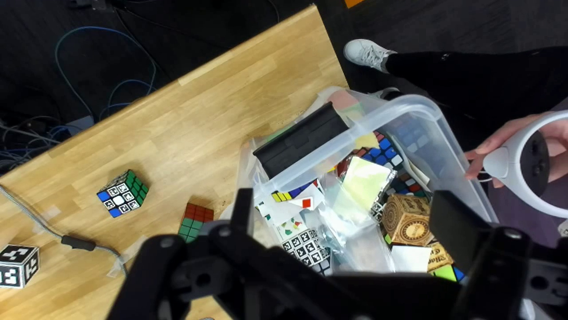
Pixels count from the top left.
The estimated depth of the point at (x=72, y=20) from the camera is 1161mm.
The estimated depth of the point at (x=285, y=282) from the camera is 84mm.
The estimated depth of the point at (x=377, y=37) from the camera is 1320mm.
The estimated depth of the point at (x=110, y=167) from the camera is 606mm.
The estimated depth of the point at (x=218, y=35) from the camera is 1252mm.
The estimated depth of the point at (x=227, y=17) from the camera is 1231mm.
